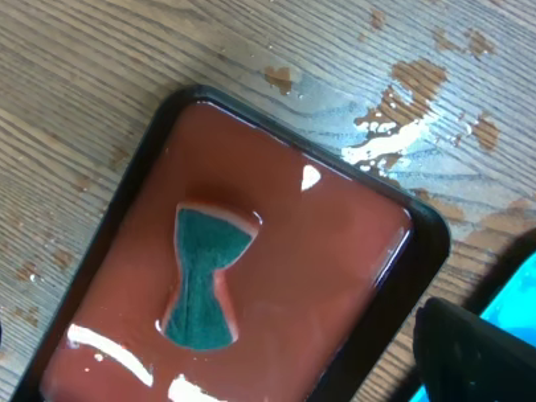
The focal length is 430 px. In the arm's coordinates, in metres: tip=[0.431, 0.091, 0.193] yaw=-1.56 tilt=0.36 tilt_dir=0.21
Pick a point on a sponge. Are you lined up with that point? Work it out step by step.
Sponge: at (213, 230)
Going straight down, the gripper lands at: (228, 186)
Gap right in the image ~ -0.008 m
Gap up in the image ~ -0.023 m
Image right, in the arm's axes = (cos(yaw), sin(yaw)) = (cos(-1.56), sin(-1.56)) = (0.011, -1.000)
Image up, in the arm's axes = (-sin(yaw), cos(yaw)) = (1.000, 0.011)
Move = gap right * image right + gap up * image up = -0.008 * (0.011, -1.000) + (-0.023) * (1.000, 0.011) = (-0.023, 0.008) m
New position = tip + move = (0.431, 0.091) + (-0.023, 0.008) = (0.408, 0.099) m
Distance to move = sqrt((-0.023)**2 + 0.008**2) = 0.024 m
Lined up (within 0.02 m)? 0.024 >= 0.02, so no
